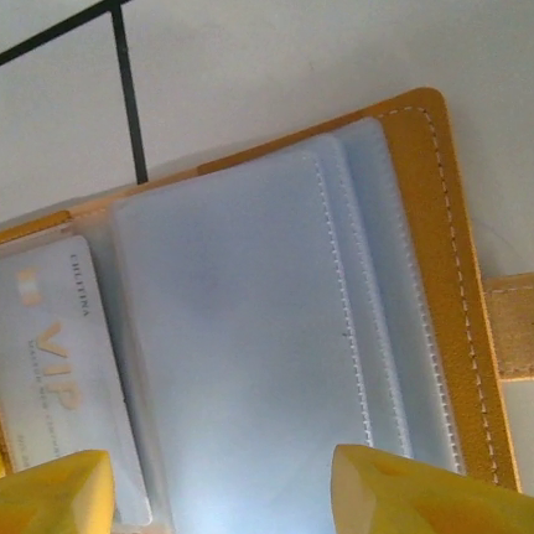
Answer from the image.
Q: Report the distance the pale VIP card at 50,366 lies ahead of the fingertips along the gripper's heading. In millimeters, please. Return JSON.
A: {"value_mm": 57}
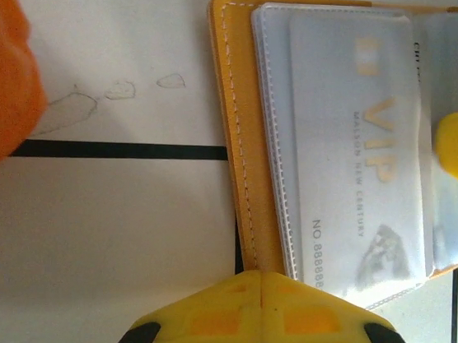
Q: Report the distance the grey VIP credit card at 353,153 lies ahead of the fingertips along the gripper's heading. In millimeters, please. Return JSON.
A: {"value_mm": 24}
